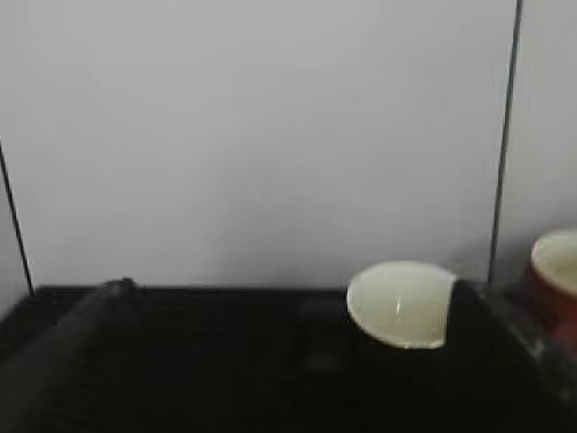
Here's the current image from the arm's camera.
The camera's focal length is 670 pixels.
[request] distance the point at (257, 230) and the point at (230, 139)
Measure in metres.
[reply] 0.079 metres
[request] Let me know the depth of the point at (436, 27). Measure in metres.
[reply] 0.452 metres
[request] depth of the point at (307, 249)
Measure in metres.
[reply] 0.539 metres
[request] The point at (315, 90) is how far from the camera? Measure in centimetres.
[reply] 48.1 centimetres
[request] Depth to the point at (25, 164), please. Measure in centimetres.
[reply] 52.1 centimetres
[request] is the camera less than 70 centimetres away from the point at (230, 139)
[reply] Yes
